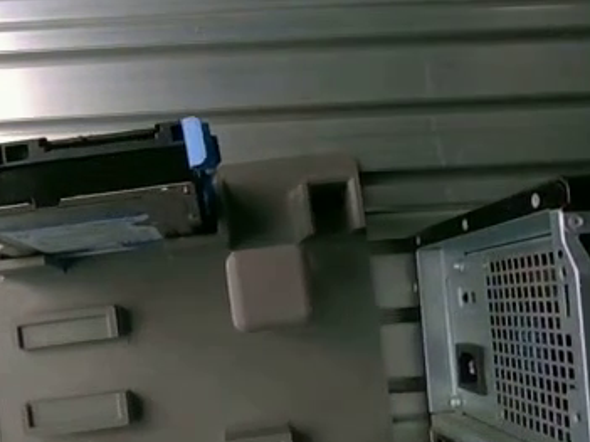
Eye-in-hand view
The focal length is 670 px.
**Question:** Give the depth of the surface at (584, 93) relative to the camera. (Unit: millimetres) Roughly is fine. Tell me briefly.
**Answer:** 411 mm, roughly.

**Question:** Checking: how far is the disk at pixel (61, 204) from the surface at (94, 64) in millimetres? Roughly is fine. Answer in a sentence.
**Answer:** It comes to 184 mm.

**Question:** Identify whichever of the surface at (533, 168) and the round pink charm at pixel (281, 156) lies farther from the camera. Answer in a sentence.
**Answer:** I can't find the round pink charm in this picture.

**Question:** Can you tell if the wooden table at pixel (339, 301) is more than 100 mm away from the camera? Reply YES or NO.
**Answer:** The camera can't see the wooden table from here.

